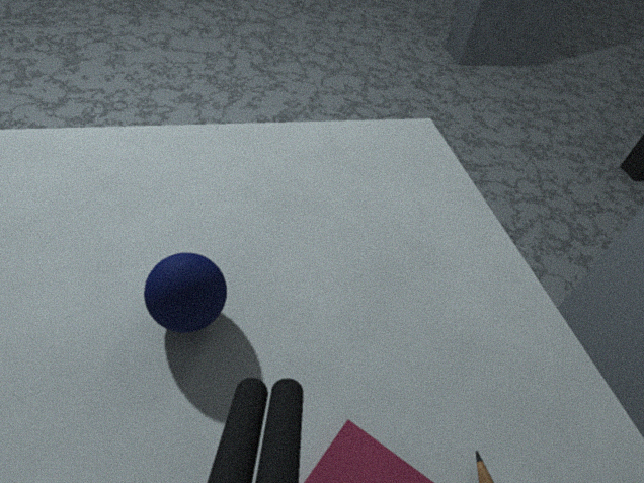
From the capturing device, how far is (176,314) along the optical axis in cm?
22.3

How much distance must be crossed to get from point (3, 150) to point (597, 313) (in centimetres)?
75.6

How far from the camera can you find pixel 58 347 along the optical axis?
0.233 metres

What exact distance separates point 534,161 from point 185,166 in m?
1.845

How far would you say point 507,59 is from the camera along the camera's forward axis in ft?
7.992

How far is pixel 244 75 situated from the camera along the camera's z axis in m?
2.057

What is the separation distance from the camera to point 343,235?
0.310 m

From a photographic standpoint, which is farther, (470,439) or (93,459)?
(470,439)

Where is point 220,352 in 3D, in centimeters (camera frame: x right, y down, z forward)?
(-5.1, 5.6, 24.3)

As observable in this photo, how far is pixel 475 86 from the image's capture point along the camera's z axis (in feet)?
7.434

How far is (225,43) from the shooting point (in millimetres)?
2229

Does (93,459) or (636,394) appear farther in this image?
(636,394)

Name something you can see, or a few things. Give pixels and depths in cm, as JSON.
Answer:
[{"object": "ball", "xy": [185, 293], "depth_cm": 22.2}]

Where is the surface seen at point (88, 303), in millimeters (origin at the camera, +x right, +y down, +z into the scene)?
(-122, 32, 252)

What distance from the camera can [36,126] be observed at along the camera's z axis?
1.649 metres

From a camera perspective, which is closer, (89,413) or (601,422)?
(89,413)

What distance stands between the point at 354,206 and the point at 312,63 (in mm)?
2038

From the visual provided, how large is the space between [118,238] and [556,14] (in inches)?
102.85
